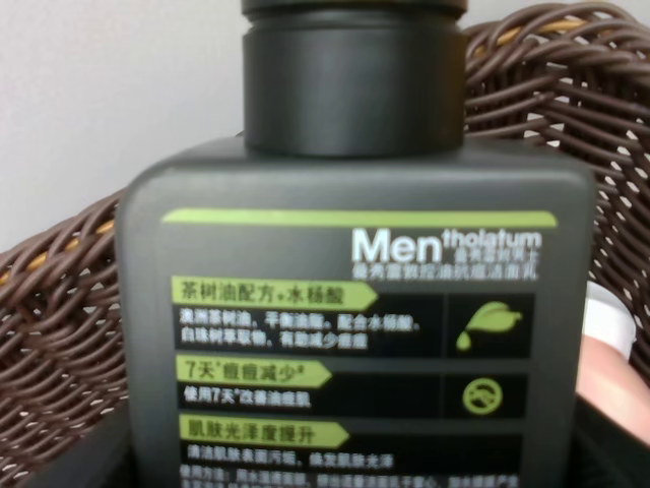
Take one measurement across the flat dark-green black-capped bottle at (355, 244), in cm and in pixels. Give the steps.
Physical size ~ 5.6 cm
Opposite edges: (118, 244), (589, 244)
Size in the image = 589 - 118 = 471 px
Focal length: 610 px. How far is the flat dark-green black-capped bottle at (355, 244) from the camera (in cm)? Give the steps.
Depth = focal length * physical size / size in the image = 610 * 5.6 / 471 = 7.3 cm
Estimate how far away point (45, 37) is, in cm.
24.9
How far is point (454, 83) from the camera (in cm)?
8.2
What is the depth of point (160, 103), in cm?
27.8
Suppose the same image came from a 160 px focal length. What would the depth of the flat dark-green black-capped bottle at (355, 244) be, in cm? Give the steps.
Depth = focal length * physical size / size in the image = 160 * 5.6 / 471 = 1.9 cm
